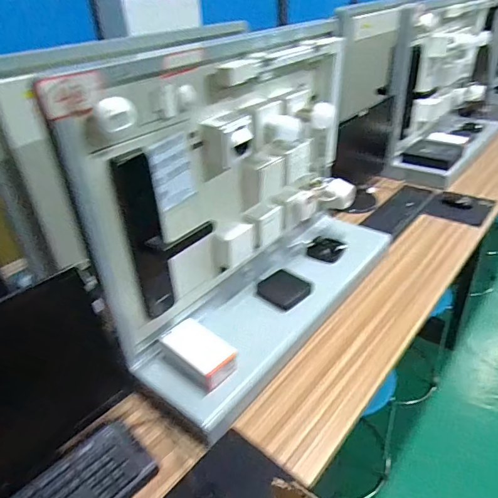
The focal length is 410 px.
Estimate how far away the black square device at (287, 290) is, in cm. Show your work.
Endpoints: (263, 279), (301, 301)
True span ≈ 11.6 cm
Apparent span = sqrt((301 - 263)^2 + (301 - 279)^2) = 44 px
Distance = focal length * true span / apparent span = 410 * 11.6 / 44 = 108.1 cm
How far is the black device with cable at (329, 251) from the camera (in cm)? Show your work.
Endpoints: (308, 245), (343, 253)
True span ≈ 10.8 cm
Apparent span = sqrt((343 - 308)^2 + (253 - 245)^2) = 36 px
Distance = focal length * true span / apparent span = 410 * 10.8 / 36 = 123.0 cm
